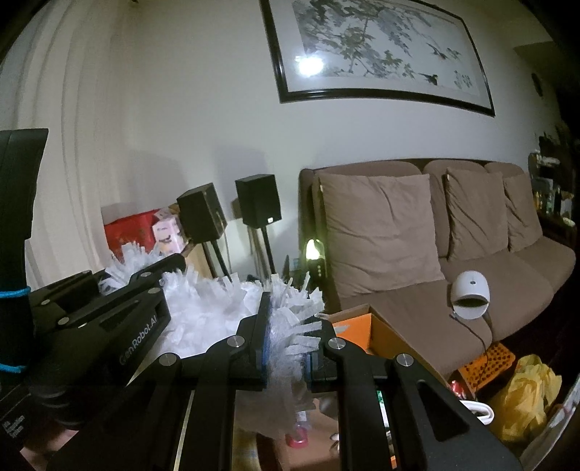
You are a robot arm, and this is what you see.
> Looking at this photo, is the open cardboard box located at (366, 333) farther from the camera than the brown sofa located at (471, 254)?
no
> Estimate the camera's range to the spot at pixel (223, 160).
108.5 cm
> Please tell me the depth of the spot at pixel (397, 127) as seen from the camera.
102.6 cm
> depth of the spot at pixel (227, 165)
109.4 cm
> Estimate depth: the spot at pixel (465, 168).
89.6 cm
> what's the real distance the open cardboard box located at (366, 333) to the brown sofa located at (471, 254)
90.2 cm
